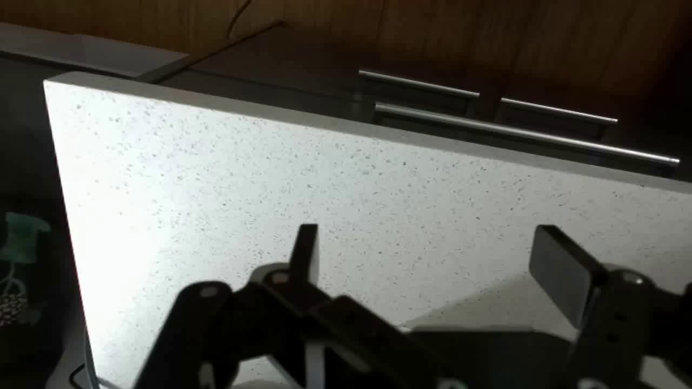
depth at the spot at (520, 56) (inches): 45
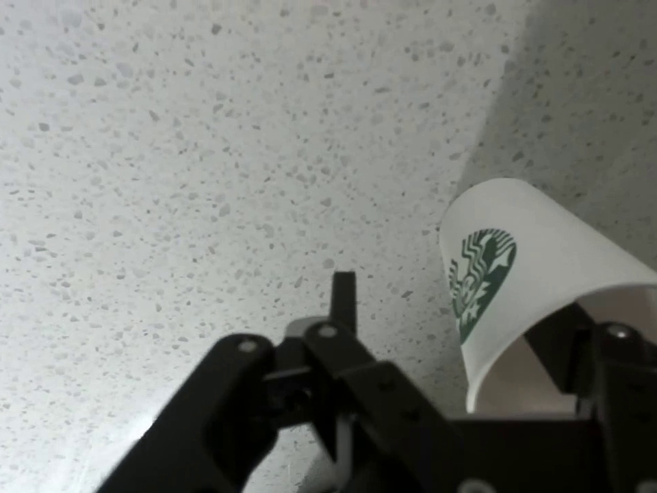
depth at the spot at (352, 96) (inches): 8
